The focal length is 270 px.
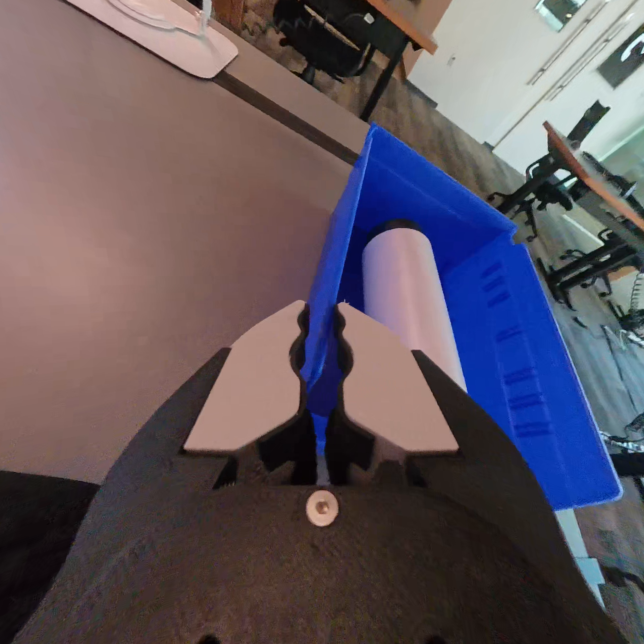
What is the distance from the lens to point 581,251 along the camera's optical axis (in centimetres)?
332.7

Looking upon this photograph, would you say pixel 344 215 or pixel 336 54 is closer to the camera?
pixel 344 215

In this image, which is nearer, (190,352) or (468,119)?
(190,352)

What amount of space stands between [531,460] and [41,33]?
59.0 centimetres

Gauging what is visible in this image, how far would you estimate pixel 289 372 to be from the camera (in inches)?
3.37

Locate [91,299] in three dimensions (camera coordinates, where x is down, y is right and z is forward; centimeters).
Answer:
(-1.5, -15.0, 17.6)

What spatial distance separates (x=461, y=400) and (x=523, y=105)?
17.430 feet

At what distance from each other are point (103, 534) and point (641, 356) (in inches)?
171.02

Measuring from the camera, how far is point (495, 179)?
3.484m

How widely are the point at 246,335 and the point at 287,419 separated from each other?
4.2cm

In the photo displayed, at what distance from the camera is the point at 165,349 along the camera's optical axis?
0.597ft

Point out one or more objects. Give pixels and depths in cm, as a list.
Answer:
- bottle (400,278): 23.1 cm

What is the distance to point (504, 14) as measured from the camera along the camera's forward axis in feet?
9.924

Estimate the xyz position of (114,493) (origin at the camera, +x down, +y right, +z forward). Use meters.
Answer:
(0.035, -0.042, 0.055)

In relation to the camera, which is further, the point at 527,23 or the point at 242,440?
the point at 527,23

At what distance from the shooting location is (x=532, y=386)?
23.7 cm

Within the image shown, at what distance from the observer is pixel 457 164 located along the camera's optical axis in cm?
304.8

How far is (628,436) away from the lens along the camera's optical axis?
6.253 feet
